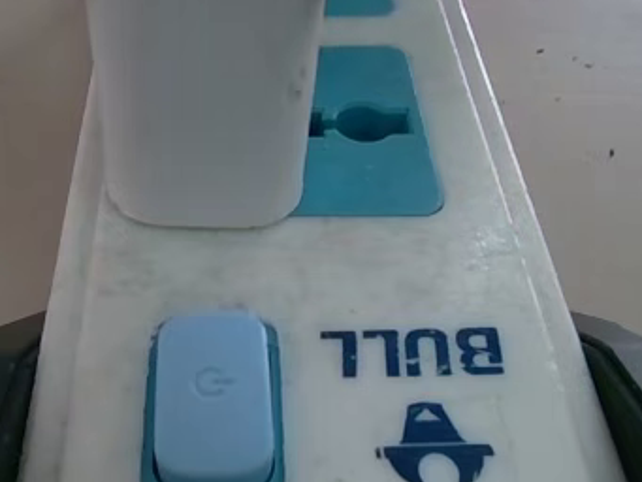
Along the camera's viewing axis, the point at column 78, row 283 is 8.3cm out.
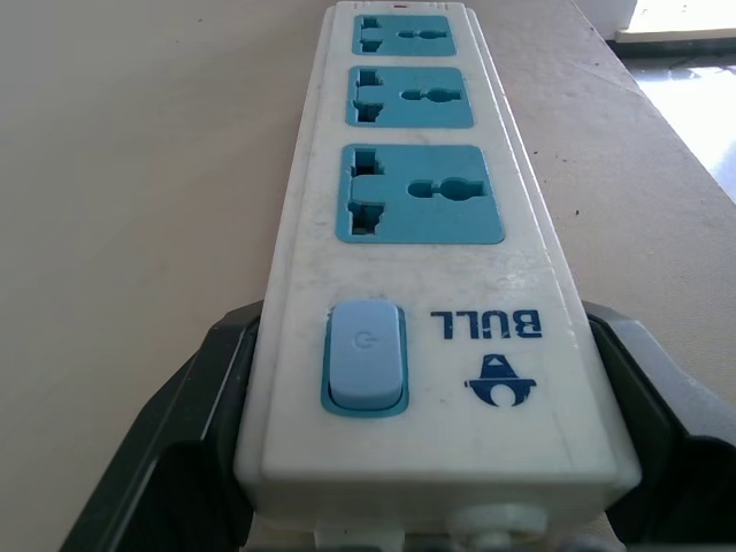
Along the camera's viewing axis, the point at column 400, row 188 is 9.6cm out.
